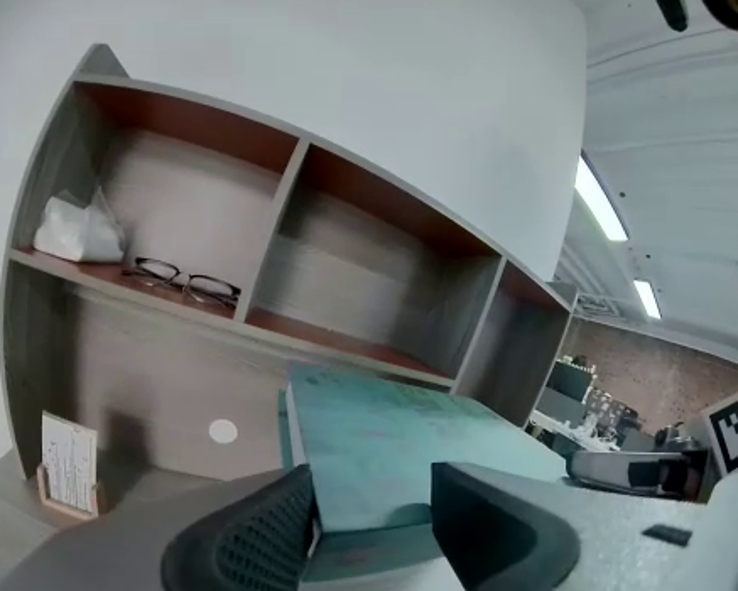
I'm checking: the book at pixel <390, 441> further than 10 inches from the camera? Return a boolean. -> false
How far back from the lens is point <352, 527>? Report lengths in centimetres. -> 6.5 centimetres
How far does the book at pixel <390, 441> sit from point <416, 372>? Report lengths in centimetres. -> 21.9 centimetres
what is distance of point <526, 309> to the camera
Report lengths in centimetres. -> 54.4 centimetres
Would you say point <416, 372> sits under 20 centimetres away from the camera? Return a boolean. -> false
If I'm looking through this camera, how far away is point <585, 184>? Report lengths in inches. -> 55.8 inches
